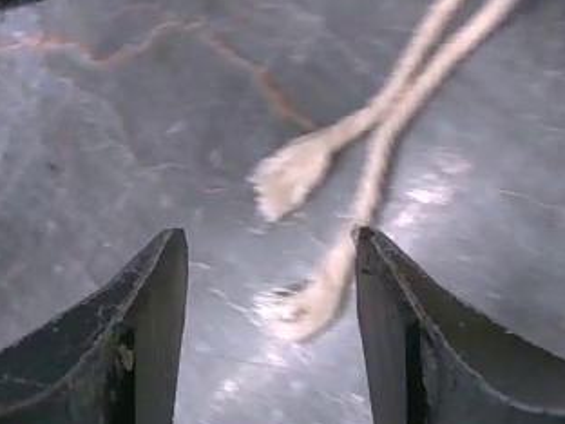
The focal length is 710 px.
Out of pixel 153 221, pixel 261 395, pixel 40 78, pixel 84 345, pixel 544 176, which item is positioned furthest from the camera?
pixel 40 78

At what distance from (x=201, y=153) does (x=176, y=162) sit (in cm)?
1.1

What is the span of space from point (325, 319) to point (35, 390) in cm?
16.8

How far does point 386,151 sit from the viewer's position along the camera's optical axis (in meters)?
0.23

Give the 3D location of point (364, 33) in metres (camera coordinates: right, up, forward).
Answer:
(0.028, 0.061, 0.240)

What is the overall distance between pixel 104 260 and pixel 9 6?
0.476ft

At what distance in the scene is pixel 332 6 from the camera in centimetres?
24.6

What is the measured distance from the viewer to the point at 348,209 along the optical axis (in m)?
0.24

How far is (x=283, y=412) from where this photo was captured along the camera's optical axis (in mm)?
239

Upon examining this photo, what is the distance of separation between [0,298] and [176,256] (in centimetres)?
18.5

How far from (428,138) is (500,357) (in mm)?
152

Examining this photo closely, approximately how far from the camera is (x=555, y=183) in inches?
8.35

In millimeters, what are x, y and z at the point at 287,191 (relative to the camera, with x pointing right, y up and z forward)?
(2, 7, 246)

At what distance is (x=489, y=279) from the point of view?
21.7 centimetres

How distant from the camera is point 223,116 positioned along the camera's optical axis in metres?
0.26

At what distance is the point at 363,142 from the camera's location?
237mm

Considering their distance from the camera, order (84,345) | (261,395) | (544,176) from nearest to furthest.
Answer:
(84,345), (544,176), (261,395)

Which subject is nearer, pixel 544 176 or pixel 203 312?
pixel 544 176

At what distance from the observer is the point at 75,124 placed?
0.29 m

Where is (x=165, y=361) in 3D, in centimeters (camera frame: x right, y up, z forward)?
(-1.9, -2.4, 11.8)

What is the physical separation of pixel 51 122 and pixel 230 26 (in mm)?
88

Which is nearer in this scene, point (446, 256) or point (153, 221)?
point (446, 256)

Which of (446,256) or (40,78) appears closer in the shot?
(446,256)
